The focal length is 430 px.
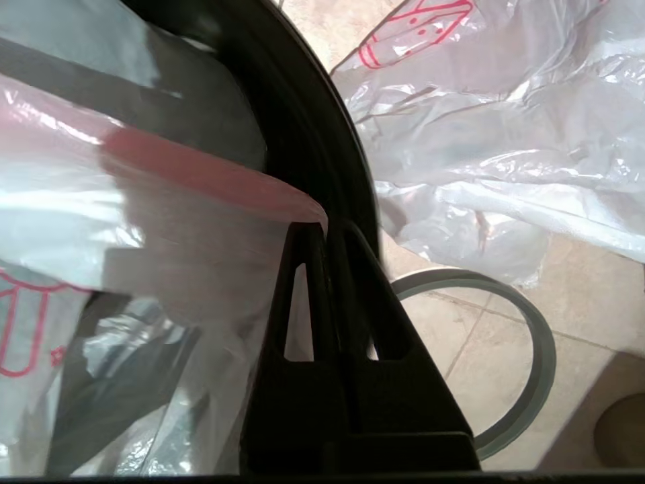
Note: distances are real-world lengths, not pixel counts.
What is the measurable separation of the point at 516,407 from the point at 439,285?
189 mm

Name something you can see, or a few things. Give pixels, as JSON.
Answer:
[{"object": "full trash bag", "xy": [529, 135]}]

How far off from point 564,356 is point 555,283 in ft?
0.314

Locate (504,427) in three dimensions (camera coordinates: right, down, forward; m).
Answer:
(0.208, 0.213, 0.515)

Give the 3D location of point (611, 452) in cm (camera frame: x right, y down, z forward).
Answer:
(33.8, 24.7, 53.4)

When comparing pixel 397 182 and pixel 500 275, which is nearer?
pixel 397 182

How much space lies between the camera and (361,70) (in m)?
0.352

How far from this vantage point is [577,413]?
1.726 feet

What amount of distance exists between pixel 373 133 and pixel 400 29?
0.274 ft

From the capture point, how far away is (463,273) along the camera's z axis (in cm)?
43.9

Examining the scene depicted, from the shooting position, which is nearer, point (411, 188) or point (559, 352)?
point (411, 188)

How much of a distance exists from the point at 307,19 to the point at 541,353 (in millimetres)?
415

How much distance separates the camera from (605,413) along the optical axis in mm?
536

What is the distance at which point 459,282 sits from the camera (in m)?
0.442

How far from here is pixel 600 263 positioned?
46.0 cm

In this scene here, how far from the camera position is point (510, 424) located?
515 mm

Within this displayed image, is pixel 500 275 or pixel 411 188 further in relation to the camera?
pixel 500 275

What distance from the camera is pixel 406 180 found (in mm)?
329
